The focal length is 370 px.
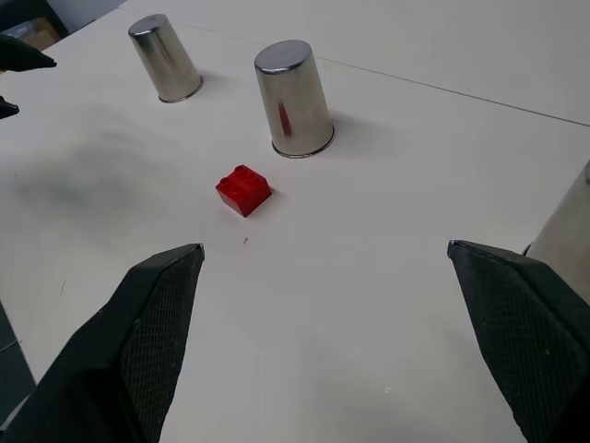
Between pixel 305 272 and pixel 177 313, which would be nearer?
pixel 177 313

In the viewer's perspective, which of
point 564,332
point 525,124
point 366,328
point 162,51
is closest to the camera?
point 564,332

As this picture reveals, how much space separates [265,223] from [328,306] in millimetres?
87

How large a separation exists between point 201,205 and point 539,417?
0.272m

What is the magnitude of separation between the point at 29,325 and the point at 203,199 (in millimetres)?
161

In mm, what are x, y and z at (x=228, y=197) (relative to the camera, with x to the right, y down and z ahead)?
(-48, -18, 281)

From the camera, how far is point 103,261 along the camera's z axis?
0.291m

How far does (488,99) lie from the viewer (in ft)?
0.985

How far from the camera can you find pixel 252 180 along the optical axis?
28.3 centimetres

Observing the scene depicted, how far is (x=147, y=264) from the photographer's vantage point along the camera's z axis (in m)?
0.079

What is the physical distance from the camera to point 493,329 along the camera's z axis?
0.080 metres

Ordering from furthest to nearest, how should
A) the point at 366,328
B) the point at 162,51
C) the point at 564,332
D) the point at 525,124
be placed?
the point at 162,51
the point at 525,124
the point at 366,328
the point at 564,332

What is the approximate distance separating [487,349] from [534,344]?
0.056ft

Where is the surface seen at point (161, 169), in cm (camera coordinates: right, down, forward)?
(-12.3, -5.0, 34.8)

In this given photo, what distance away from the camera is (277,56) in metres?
0.272

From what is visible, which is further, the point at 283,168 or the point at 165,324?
the point at 283,168

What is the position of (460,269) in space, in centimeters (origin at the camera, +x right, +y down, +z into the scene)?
(4.6, 1.3, 9.7)

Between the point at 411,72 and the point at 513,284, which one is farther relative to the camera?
the point at 411,72

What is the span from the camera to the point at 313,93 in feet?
0.937

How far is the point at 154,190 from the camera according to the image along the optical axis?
331 mm

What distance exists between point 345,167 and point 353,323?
5.28 inches

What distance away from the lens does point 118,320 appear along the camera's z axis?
0.062m
